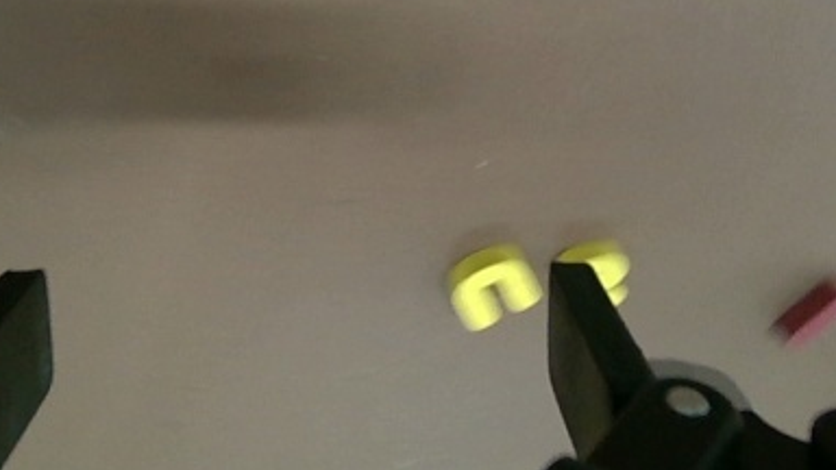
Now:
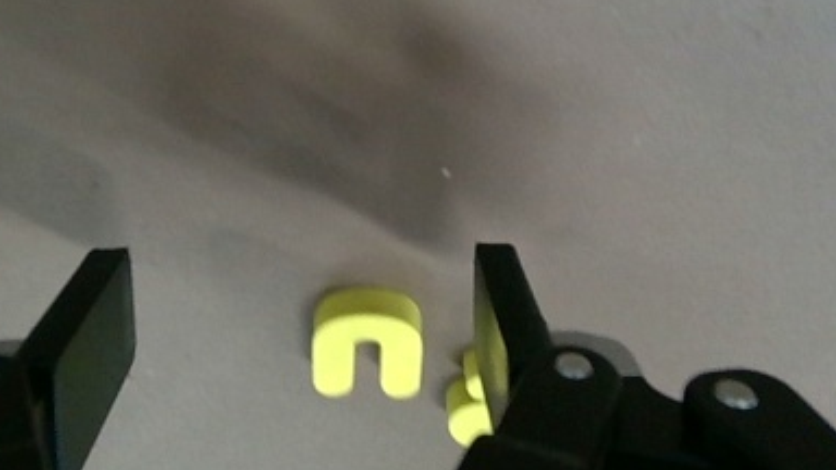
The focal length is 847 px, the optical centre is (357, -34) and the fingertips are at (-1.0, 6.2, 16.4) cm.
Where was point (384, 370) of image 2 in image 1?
[509, 297]
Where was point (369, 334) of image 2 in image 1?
[490, 279]
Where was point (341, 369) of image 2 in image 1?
[480, 309]
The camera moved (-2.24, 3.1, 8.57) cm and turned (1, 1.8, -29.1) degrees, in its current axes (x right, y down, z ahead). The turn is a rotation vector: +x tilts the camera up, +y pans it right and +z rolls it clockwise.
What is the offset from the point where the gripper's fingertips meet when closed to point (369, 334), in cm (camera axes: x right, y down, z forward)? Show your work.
In image 1: (490, 279)
Lens distortion: small
With the camera's turn undone = (490, 279) rotated by (-1, -1.8, 29.1) degrees = (292, 314)
Disparity in x = 292 - 369 = -77 px
Pixels from centre = 292 - 357 = -65 px
Depth = (focal length * move right - pixels from centre * move ahead) / disparity = (847 * (-2.24) - (-65) * 8.57) / (-77) = (-1897.28 - (-557.05)) / (-77) = -1340.23 / (-77) = 17.4 cm
Right of the camera = (x - centre x) * depth / focal length = (369 - 357) * 17.4 / 847 = 0.2 cm
Down from the camera = (y - centre y) * depth / focal length = (334 - (-34)) * 17.4 / 847 = 7.6 cm
Offset = (right, down, depth) - fingertips = (0.2, 7.6, 17.4) - (-1.0, 6.2, 16.4) = (1.2, 1.4, 1.0) cm
Between the fingers? maybe
